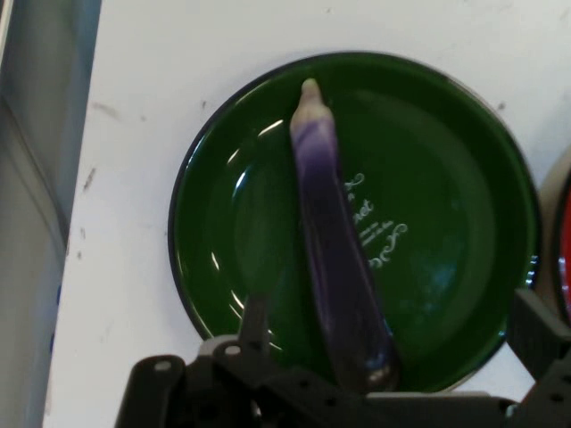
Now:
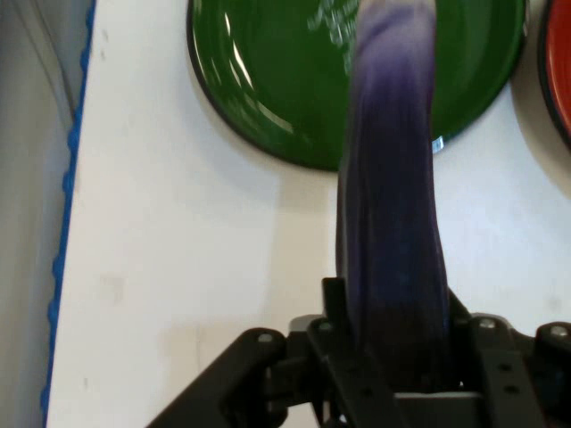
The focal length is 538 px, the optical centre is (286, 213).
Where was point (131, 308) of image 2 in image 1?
out of view
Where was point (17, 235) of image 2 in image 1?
[6, 390]
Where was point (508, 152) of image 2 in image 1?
[530, 377]
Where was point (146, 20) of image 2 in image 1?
[128, 221]
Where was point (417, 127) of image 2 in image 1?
moved
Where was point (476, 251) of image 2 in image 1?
out of view
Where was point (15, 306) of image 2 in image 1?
out of view
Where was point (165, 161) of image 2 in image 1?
hidden
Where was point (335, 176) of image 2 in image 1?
hidden
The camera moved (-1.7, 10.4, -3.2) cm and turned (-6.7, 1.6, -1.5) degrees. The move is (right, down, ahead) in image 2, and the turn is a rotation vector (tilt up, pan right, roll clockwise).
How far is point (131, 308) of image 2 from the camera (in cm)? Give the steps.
Same point in image 1: out of view, so can't triangulate
Estimated depth: about 39.0 cm
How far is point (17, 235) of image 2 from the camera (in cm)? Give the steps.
Same point in image 1: (6, 390)
Lens distortion: small
With the camera's turn undone = (6, 390) rotated by (6.7, -1.6, 1.5) degrees = (-8, 317)
Disparity in y = 317 - 235 = 82 px
Pixels from centre = 317 - 213 = 104 px
Depth = (focal length * move down - pixels from centre * move ahead) / disparity = (538 * 10.4 - 104 * (-3.2)) / 82 = (5595.2 - (-332.8)) / 82 = 5928 / 82 = 72.3 cm
